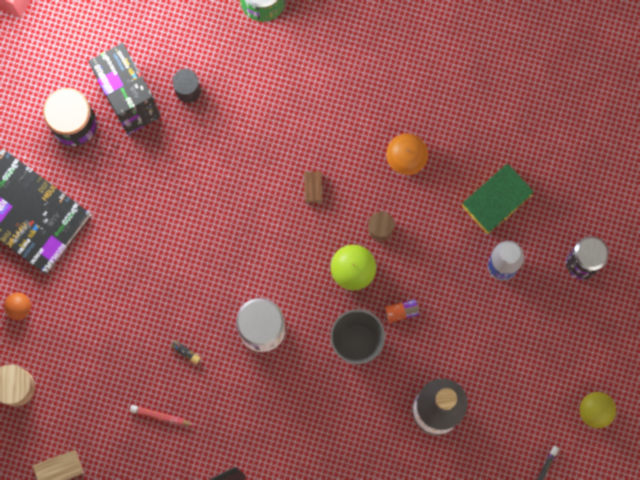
Q1. To pick up the sponge at pixel (497, 198), how wide is it across?
Options: 0.13 metres | 0.06 metres
A1. 0.06 metres

Q2. Tell me the actual length of the sponge at pixel (497, 198).
Options: 0.10 metres | 0.21 metres
A2. 0.10 metres

Q3. The can at pixel (587, 257) — depth?
Options: 3.39 metres | 6.99 metres
A3. 3.39 metres

